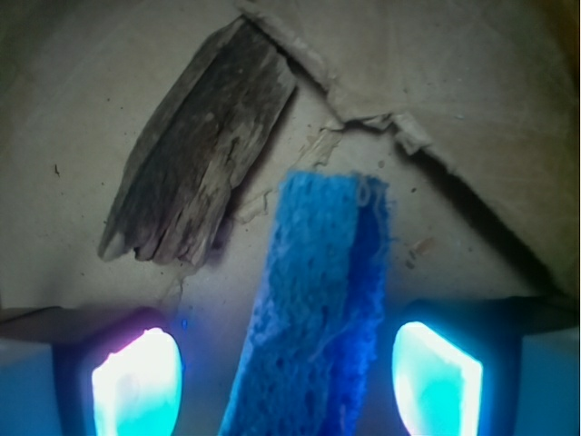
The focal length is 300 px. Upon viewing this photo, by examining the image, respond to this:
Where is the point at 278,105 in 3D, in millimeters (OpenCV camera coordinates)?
(0, -28, 72)

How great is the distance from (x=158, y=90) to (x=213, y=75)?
0.92 inches

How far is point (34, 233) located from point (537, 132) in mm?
137

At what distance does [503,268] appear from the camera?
7.5 centimetres

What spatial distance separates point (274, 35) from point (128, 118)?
0.042m

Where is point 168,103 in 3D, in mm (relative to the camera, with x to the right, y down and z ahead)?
(-22, -24, 59)

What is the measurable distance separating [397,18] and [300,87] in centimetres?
3.5

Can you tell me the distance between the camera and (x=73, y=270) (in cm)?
7.0

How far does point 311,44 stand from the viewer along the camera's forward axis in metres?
0.073

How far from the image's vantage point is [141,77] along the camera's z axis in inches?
3.00

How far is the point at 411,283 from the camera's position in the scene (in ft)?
0.244

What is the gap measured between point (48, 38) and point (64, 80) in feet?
0.045

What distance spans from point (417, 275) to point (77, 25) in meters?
0.112

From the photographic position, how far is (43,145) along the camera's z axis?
0.073 metres

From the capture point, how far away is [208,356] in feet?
0.232

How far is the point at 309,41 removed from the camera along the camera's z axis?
0.073 meters

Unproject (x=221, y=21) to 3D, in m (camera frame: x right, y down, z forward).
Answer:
(-0.015, -0.055, 0.079)

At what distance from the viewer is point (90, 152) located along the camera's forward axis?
74mm
